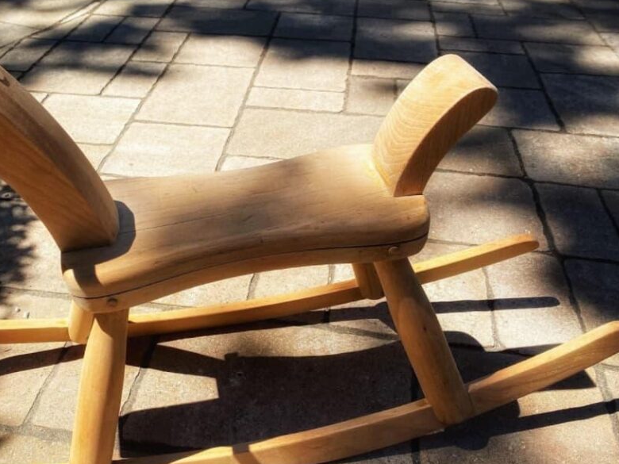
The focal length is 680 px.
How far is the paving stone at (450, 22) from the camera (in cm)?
349.2
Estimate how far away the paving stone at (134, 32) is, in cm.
345.1
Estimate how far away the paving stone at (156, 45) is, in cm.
328.5
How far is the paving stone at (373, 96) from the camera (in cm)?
284.2
